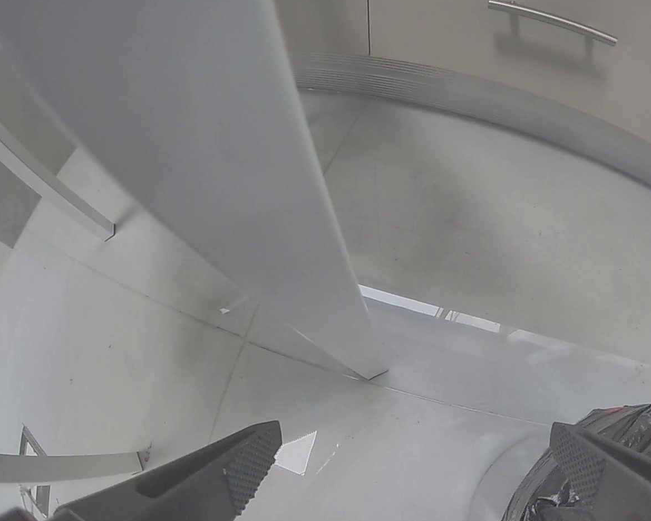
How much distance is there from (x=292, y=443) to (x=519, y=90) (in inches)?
20.89

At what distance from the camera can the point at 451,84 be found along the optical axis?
0.402 metres

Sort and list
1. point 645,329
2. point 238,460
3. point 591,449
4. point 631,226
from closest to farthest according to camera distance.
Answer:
point 591,449, point 238,460, point 645,329, point 631,226

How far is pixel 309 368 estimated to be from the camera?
1.004 ft

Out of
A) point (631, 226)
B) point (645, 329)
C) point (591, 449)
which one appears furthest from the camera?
point (631, 226)

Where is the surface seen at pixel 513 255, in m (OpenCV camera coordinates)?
(0.234, -0.011, 0.313)

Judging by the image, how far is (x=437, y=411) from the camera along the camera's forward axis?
10.04 inches

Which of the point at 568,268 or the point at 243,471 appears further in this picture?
the point at 568,268

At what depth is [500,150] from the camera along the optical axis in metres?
0.398

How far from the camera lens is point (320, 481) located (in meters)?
0.249

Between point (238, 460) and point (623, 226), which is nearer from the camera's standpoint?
point (238, 460)

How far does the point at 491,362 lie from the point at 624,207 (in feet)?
1.219

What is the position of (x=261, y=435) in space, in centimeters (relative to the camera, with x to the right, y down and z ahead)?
(-2.4, 5.7, 8.9)

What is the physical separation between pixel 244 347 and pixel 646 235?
61.7 centimetres

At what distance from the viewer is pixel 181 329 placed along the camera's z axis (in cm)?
36.2

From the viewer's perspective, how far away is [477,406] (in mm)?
246

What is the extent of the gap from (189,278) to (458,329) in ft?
1.163

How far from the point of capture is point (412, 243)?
0.350m

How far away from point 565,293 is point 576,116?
286 millimetres

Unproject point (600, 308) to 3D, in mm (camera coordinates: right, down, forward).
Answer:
(342, 56, 252)

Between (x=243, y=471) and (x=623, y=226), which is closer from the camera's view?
(x=243, y=471)

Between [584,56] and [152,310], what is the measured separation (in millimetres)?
650

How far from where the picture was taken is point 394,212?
0.378m
